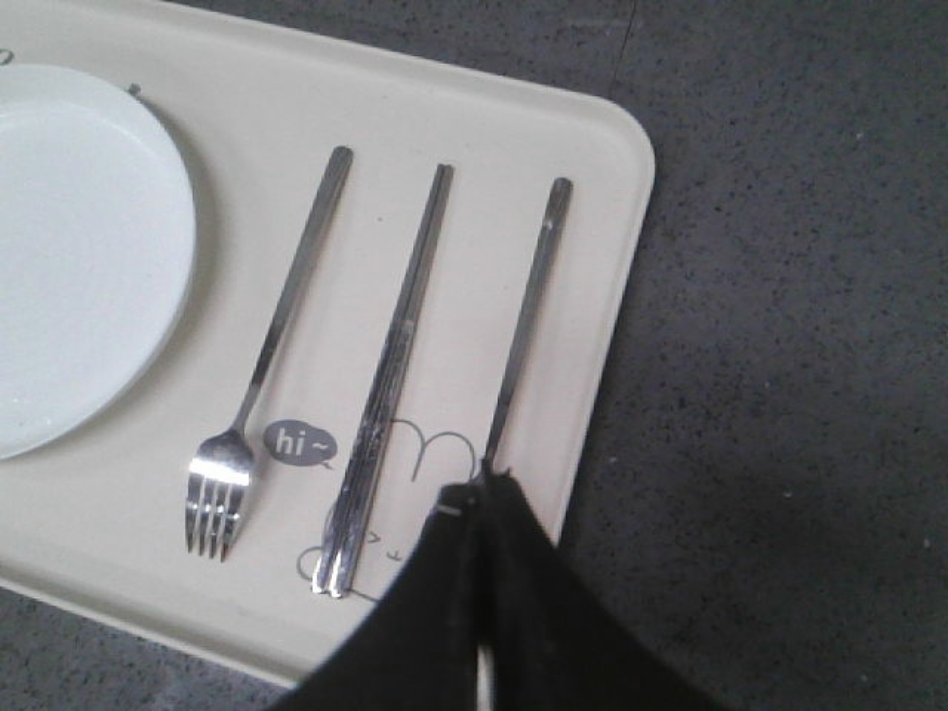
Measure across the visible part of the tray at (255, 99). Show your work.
Actual size ~ 26.9 cm
Opposite edges: (200, 654), (338, 40)
Size in the image = sqrt((338 - 200)**2 + (654 - 40)**2) = 629 px
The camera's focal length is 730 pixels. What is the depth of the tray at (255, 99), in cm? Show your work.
Distance from the camera = focal length * actual size / size in the image = 730 * 26.9 / 629 = 31.2 cm
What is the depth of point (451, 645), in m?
0.071
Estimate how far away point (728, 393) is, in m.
0.300
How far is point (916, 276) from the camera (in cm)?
30.7
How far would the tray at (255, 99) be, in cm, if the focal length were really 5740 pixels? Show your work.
Distance from the camera = focal length * actual size / size in the image = 5740 * 26.9 / 629 = 245.5 cm
